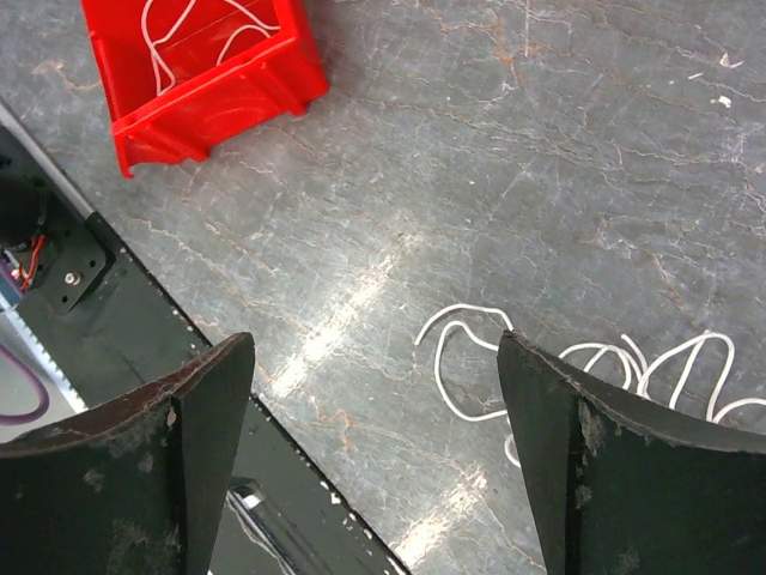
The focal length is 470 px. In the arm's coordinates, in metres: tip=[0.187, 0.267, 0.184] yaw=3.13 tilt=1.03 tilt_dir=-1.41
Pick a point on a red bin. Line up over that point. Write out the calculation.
Red bin: pixel (189, 98)
Going straight down, the gripper lands at: (446, 344)
Gap right in the picture ≈ -0.146 m
Gap up in the picture ≈ 0.154 m
Picture right, in the arm's axes = (cos(yaw), sin(yaw)) = (cos(3.13), sin(3.13)) = (-1.000, 0.012)
Picture up, in the arm's axes = (-sin(yaw), cos(yaw)) = (-0.012, -1.000)
Move = gap right · picture right + gap up · picture up = -0.146 · (-1.000, 0.012) + 0.154 · (-0.012, -1.000) = (0.144, -0.156) m
New position = tip + move = (0.187, 0.267) + (0.144, -0.156) = (0.331, 0.111) m
Distance to move = √(0.144² + (-0.156)²) = 0.212 m
Lined up already (within 0.02 m)? 0.212 ≥ 0.02, so no
